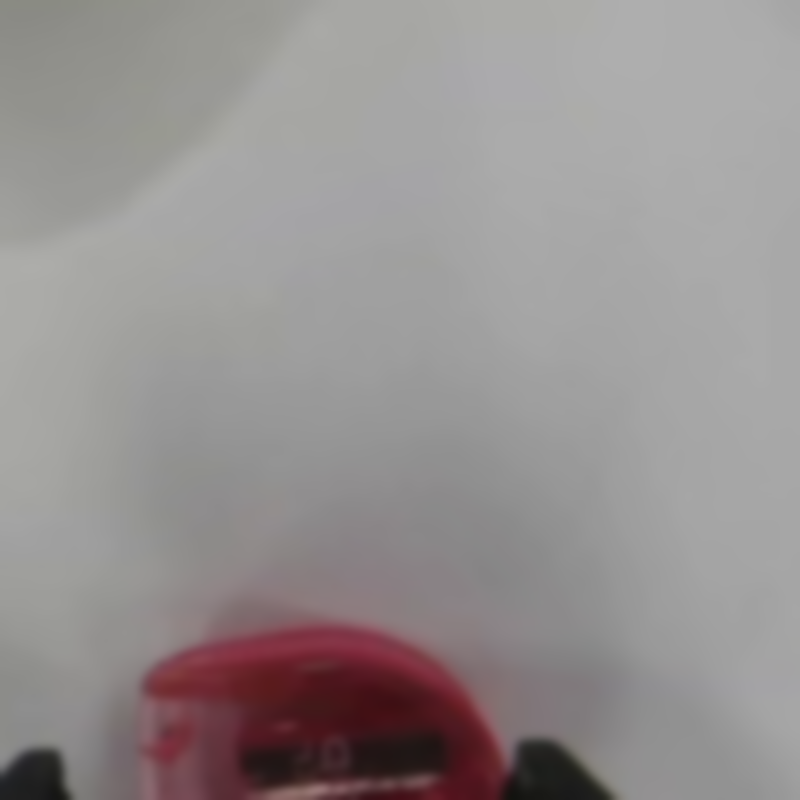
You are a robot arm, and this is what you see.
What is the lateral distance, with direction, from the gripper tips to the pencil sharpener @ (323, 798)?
5 mm to the right, roughly.
